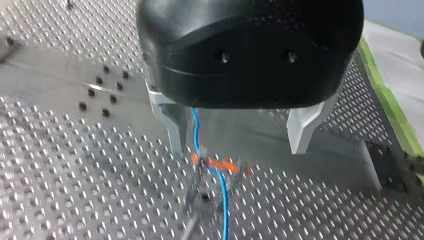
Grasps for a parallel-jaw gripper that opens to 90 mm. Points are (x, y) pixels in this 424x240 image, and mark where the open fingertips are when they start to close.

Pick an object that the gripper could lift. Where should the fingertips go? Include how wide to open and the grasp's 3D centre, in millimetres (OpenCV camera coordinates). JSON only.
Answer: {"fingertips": [[181, 183], [206, 190]], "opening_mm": 29, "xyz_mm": [-24, 70, 351]}

